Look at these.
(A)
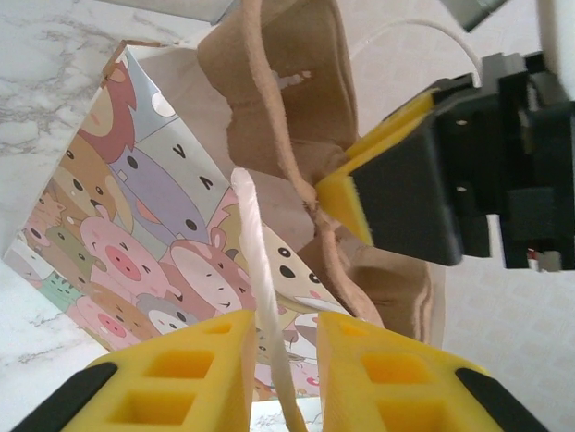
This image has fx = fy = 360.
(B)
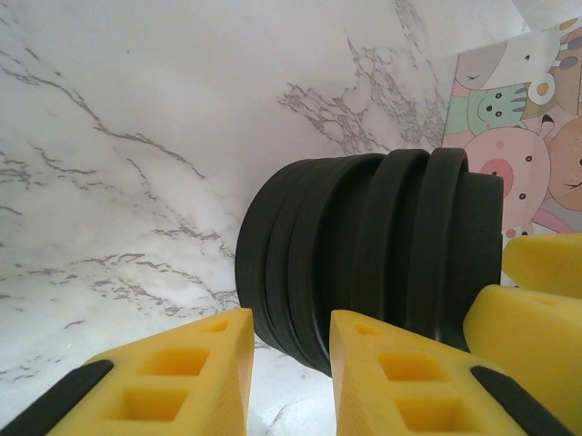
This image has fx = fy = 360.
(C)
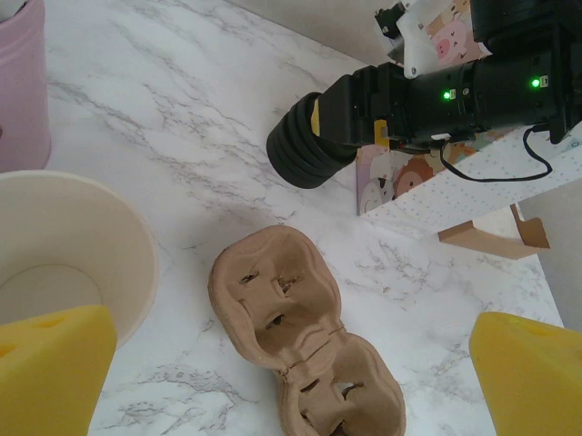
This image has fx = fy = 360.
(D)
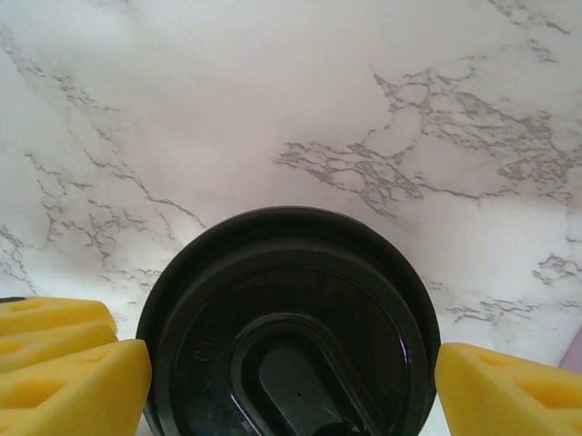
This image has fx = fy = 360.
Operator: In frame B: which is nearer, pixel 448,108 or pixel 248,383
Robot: pixel 248,383
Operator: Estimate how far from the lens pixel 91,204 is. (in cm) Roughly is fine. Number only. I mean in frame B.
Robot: 10
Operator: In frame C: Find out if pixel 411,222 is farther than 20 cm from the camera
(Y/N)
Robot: Y.
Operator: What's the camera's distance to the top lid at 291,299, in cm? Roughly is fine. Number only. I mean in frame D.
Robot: 10
